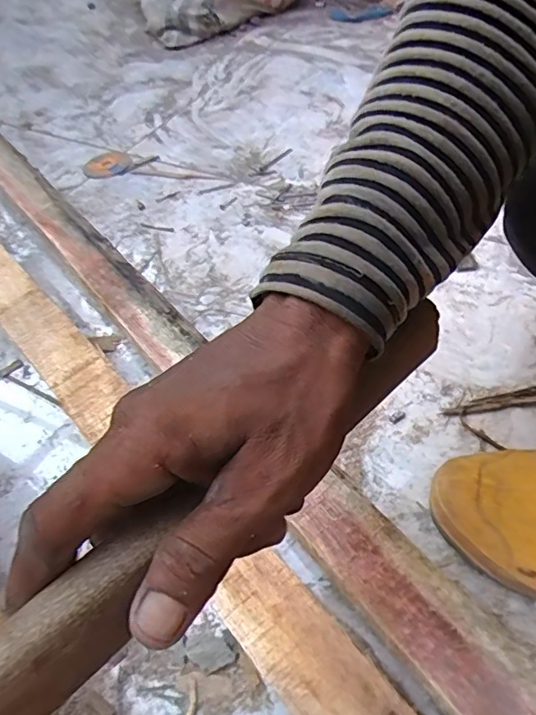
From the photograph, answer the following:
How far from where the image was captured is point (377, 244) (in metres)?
0.20

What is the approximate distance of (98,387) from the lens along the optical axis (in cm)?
49.5

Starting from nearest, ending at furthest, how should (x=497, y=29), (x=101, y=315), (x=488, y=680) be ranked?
(x=497, y=29), (x=488, y=680), (x=101, y=315)

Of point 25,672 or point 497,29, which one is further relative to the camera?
point 497,29

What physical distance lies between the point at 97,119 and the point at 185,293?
20.37 inches

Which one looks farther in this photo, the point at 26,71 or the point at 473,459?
the point at 26,71

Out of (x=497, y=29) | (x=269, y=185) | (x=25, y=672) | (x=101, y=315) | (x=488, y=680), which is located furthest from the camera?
(x=269, y=185)

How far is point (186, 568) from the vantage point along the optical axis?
0.18 metres

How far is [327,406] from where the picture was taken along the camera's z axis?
193 mm

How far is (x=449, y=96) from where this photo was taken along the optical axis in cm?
22.2

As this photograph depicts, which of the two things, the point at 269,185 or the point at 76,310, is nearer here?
the point at 76,310

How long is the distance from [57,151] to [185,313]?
1.482 feet

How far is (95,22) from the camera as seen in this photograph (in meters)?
1.32

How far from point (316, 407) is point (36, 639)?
0.11 metres

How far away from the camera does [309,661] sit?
0.33 m

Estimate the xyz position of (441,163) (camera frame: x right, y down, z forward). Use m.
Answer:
(0.073, -0.082, 0.218)

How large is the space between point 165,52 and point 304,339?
1.18 meters

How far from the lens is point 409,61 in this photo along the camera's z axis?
23.4 centimetres

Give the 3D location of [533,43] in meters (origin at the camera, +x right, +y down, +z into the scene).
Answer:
(0.120, -0.142, 0.229)

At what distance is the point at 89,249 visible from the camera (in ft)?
2.06

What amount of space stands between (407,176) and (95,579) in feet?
0.62

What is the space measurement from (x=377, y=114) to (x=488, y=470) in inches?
10.69

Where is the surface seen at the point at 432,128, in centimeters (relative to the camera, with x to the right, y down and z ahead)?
(7.0, -9.7, 21.9)
